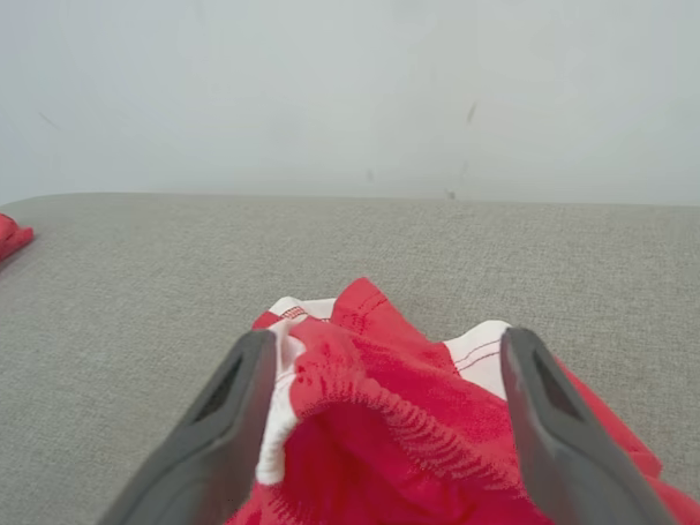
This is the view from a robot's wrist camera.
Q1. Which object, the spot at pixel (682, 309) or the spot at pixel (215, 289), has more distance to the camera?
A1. the spot at pixel (215, 289)

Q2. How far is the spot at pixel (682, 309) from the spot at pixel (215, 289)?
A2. 25.0 cm

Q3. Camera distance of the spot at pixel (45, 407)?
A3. 28.9 cm

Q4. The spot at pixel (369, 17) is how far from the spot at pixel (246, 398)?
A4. 46.8 cm

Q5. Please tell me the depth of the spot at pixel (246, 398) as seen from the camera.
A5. 8.9 cm

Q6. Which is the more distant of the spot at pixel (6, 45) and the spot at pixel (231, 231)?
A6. the spot at pixel (6, 45)

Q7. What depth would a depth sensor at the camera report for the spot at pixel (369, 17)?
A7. 49.5 cm

